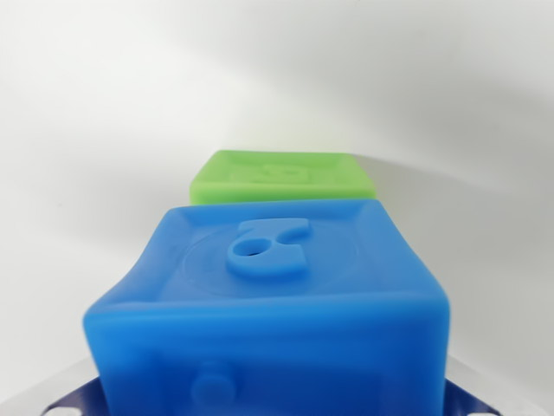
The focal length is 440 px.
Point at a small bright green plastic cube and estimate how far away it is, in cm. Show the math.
Location: (234, 177)
Edges: (195, 178), (364, 172)
Span in pixels = sqrt((364 - 195)^2 + (178 - 172)^2) = 169 px
Actual span: about 5.8 cm
Depth = focal length * actual span / span in pixels = 440 * 5.8 / 169 = 15.1 cm
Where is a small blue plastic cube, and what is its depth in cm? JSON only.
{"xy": [286, 335], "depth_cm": 7.2}
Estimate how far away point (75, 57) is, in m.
0.167
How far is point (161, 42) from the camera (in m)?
0.165
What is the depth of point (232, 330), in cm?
7.1
